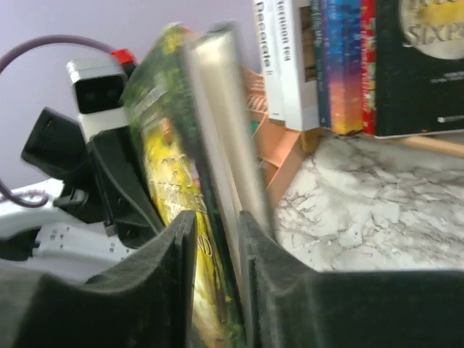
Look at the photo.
**Give me the range from the camera to the cover located at (x=157, y=96). I need it in inches. Roughly is fine. Digits only.**
7

**gripper has to go left to reach the cover located at (x=157, y=96)? Write 1 for yes and 0 for no.**
1

